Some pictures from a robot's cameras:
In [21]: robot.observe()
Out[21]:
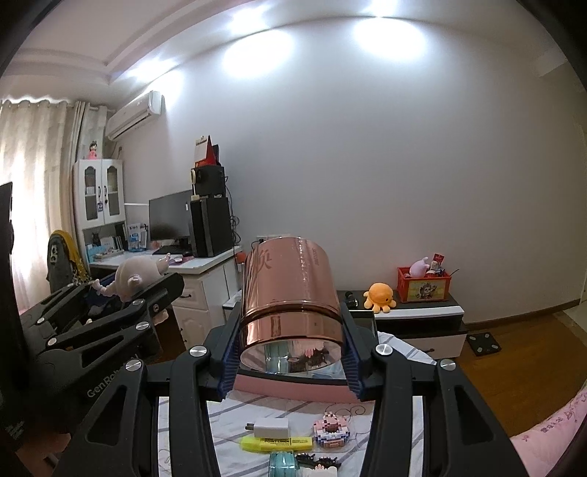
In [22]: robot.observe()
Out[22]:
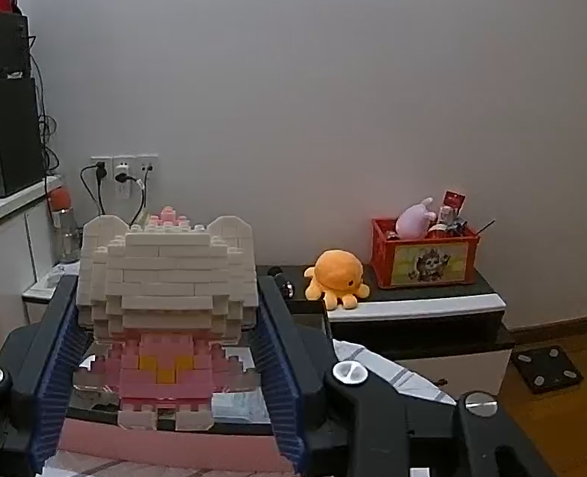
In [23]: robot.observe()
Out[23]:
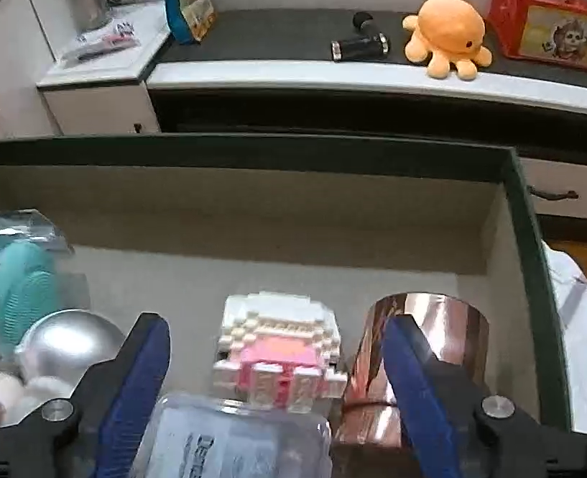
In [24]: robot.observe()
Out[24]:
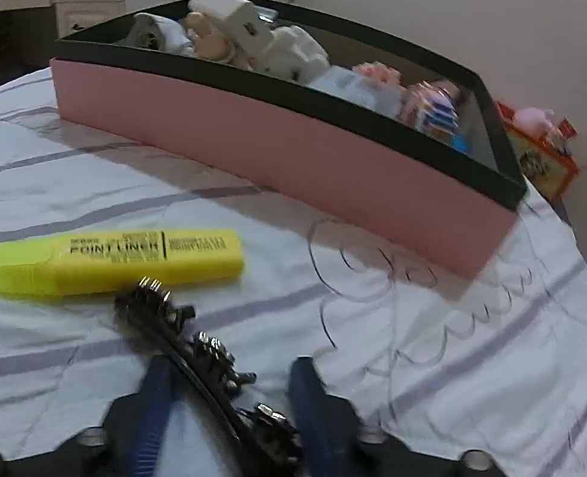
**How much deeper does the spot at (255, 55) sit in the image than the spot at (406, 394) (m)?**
0.101 m.

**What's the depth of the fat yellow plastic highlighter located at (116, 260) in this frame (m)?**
0.122 m.

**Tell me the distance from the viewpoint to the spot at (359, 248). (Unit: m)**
0.172 m.

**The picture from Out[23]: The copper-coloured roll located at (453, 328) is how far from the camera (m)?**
0.135 m.

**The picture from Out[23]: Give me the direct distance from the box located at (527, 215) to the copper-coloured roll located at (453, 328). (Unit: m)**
0.050 m.

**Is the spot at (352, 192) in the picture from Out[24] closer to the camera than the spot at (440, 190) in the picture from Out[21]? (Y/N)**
Y.

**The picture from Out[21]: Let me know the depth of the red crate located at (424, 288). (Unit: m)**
1.151 m.

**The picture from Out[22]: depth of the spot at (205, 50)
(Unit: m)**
1.369 m.

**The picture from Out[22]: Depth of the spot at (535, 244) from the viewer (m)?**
1.643 m.

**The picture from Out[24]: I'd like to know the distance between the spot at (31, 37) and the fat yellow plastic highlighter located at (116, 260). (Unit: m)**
2.451 m.

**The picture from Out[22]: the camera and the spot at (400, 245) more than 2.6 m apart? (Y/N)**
N.

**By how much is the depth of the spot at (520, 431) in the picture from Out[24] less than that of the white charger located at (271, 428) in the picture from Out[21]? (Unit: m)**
0.121 m.

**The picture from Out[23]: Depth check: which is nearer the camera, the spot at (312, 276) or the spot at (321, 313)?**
The spot at (321, 313).

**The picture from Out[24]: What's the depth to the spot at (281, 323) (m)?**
0.134 m.

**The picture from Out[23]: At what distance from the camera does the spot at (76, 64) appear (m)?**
0.903 m.

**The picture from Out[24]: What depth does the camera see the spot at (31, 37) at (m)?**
1.604 m.

